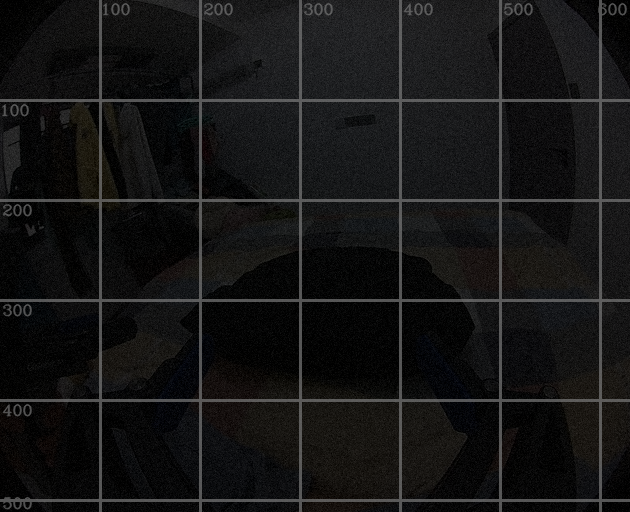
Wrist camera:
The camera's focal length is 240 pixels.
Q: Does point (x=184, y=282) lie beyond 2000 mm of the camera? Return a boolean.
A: false
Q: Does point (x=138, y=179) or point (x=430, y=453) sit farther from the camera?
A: point (x=138, y=179)
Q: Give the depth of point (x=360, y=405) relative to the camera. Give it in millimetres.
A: approx. 347 mm
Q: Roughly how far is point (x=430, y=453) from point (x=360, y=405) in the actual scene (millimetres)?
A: approx. 148 mm
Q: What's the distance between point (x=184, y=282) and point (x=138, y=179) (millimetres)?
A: approx. 931 mm
